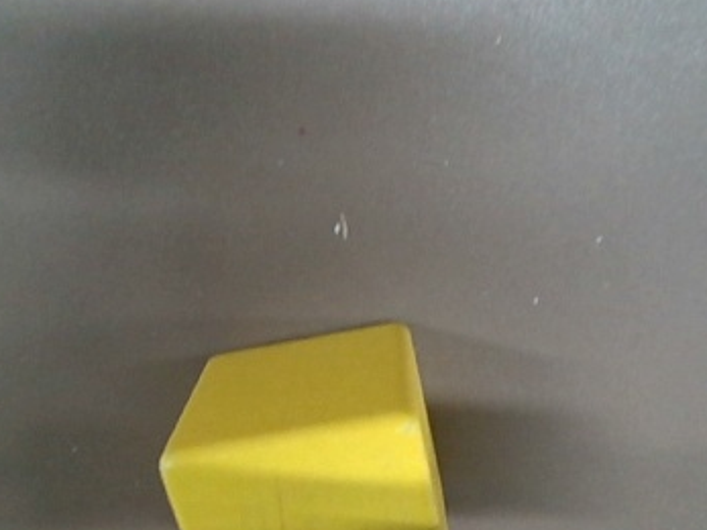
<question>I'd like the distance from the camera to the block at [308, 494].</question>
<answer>Approximately 14.1 cm.</answer>
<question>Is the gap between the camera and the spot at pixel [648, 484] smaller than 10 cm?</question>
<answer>No.</answer>
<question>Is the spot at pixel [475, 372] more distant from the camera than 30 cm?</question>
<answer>No.</answer>
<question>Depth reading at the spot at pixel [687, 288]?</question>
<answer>Estimated at 18.0 cm.</answer>
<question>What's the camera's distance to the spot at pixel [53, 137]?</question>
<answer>17.6 cm, roughly.</answer>
